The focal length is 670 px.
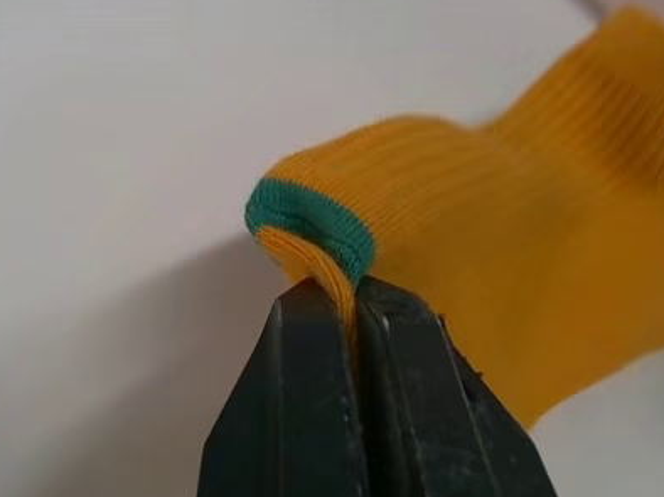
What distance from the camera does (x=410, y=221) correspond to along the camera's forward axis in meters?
0.107

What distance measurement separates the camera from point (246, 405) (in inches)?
2.64

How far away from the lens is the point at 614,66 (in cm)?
17.7

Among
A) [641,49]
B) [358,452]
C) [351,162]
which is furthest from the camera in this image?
[641,49]

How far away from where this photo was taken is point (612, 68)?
0.581 ft

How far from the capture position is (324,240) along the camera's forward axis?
0.094 metres

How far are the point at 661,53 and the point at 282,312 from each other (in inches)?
5.71

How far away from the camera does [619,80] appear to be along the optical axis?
0.578ft

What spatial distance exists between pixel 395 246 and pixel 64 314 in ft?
0.235

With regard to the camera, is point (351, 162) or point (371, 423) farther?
point (351, 162)

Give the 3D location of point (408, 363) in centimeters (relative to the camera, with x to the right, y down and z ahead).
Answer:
(0.8, 1.2, 7.2)

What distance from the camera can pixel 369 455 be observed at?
0.230 feet

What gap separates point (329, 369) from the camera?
6.9 centimetres

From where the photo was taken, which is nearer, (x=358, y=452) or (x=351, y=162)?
(x=358, y=452)

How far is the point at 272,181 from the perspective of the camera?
3.84 inches

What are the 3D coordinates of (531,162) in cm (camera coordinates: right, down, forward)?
(4.2, -1.8, 14.3)

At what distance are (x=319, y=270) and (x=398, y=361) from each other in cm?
2.0

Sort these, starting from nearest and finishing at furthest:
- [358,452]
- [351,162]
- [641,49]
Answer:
[358,452], [351,162], [641,49]

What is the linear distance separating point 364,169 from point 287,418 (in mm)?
51

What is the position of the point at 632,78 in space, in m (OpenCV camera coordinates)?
(0.077, -0.044, 0.175)

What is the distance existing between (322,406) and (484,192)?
6.9cm
